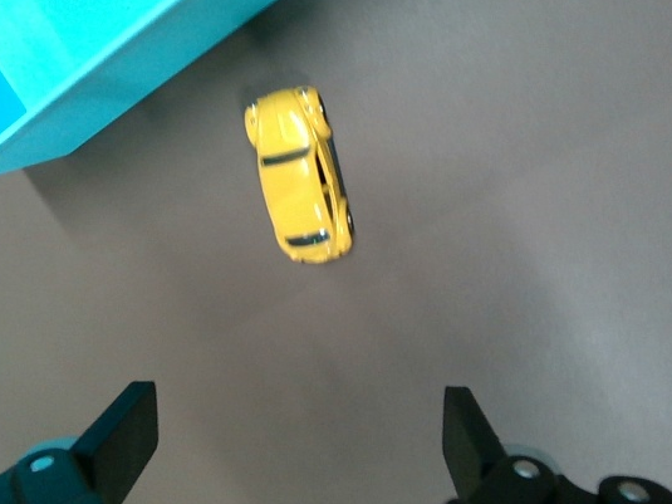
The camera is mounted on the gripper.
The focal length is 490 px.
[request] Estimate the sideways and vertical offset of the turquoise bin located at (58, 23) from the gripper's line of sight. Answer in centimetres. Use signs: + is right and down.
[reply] [-16.6, -18.1]
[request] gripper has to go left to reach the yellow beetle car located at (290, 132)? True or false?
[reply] true
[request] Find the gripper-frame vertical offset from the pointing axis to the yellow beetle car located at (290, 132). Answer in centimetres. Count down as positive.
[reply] -10.7
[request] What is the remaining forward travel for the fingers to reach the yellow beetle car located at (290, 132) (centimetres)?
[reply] 12.3
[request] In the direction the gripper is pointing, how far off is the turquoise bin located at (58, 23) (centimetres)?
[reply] 16.3
